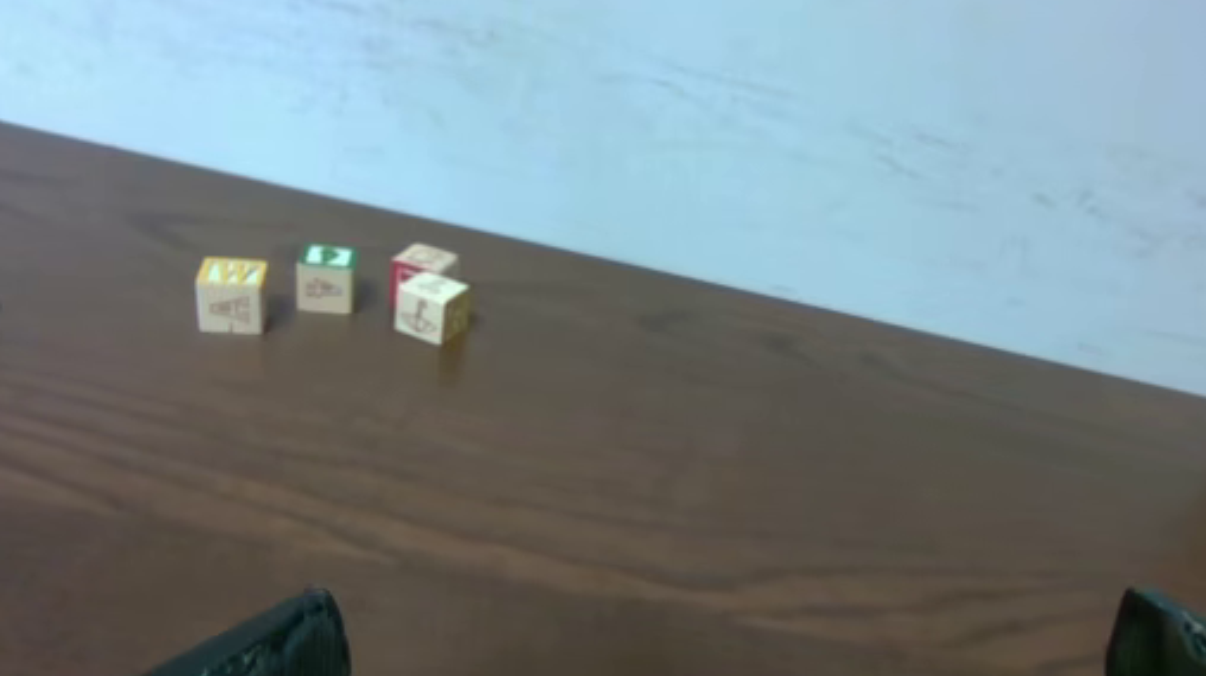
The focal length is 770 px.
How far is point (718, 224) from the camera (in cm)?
59.6
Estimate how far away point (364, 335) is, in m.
0.441
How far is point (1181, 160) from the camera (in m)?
0.576
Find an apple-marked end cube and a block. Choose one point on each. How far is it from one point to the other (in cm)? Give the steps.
Apple-marked end cube: pixel (433, 297), depth ~ 44.3 cm
Block: pixel (233, 276), depth ~ 40.3 cm
Gap in the image plane ~ 9.2 cm
Depth gap = 44.3 - 40.3 = 4.0 cm
Total distance = sqrt(gap in the image plane**2 + depth gap**2) = sqrt(9.2**2 + 4.0**2) = 10.0 cm
